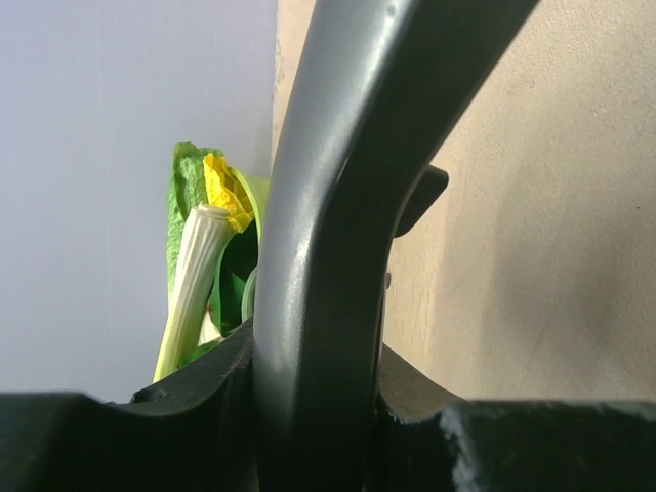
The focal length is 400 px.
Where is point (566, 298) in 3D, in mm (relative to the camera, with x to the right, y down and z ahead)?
(95, 20, 163)

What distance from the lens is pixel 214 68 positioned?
1.855ft

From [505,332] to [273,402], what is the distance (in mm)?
154

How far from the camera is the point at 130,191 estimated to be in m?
0.553

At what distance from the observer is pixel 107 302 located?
570 mm

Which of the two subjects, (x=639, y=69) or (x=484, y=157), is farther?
(x=484, y=157)

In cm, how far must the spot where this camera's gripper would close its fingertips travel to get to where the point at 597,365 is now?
11.0

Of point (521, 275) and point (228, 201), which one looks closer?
point (521, 275)

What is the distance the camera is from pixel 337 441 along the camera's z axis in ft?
0.231

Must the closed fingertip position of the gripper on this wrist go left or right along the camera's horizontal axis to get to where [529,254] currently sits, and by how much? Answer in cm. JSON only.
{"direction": "right", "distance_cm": 9.6}

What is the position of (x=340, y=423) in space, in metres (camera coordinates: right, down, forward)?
(0.001, 0.030, 0.069)

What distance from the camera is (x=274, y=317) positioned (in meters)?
0.068

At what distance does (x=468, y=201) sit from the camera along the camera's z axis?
215 mm

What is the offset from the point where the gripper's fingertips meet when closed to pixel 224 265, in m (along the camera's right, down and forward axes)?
(-0.092, -0.009, 0.216)

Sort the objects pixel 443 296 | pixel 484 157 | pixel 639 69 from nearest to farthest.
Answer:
1. pixel 639 69
2. pixel 484 157
3. pixel 443 296

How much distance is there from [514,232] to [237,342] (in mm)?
141

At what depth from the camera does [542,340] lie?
0.173 metres

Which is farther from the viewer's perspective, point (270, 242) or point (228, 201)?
point (228, 201)

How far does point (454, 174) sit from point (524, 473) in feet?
0.696

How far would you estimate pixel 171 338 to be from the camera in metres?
0.405

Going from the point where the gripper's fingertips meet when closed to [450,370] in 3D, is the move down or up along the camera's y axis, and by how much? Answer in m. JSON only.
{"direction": "down", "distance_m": 0.046}

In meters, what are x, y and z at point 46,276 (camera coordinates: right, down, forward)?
(-0.388, 0.036, 0.532)

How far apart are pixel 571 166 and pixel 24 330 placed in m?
0.654

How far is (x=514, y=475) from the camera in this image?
0.096ft

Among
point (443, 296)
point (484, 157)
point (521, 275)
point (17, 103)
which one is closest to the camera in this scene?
point (521, 275)

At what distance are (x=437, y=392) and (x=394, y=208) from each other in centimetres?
3.8

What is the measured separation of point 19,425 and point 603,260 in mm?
172
